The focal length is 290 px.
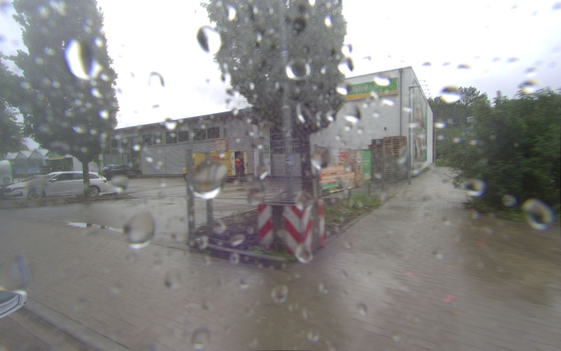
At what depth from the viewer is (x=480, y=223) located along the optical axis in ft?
22.1

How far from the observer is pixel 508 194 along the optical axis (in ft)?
22.8

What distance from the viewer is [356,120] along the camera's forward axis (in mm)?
24103

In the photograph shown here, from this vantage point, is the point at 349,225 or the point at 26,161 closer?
the point at 349,225

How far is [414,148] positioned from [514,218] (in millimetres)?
17031

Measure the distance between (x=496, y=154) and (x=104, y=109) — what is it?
54.6 feet

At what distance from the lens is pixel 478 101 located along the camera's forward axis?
7.70 metres

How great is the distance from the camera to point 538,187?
7.11m

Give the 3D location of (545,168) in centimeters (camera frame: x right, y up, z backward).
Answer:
(607, 27, -659)

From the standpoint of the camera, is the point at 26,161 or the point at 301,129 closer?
the point at 301,129

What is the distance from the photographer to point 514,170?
23.6ft

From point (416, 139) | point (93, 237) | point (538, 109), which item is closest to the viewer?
point (93, 237)

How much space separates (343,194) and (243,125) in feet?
76.4

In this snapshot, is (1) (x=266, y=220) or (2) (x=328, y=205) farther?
(2) (x=328, y=205)

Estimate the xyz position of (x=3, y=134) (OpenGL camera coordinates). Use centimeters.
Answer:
(-2007, 322, -2072)

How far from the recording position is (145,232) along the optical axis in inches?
263

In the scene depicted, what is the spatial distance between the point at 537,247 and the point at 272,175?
81.0ft

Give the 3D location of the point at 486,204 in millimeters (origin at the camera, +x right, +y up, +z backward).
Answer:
(5394, -590, -7532)

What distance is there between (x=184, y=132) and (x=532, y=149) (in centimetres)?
3864

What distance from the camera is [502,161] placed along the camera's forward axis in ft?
25.1

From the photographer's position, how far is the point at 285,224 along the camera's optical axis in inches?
169

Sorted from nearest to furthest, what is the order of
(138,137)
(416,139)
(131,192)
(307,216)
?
(307,216) < (131,192) < (416,139) < (138,137)

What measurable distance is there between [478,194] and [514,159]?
129 centimetres
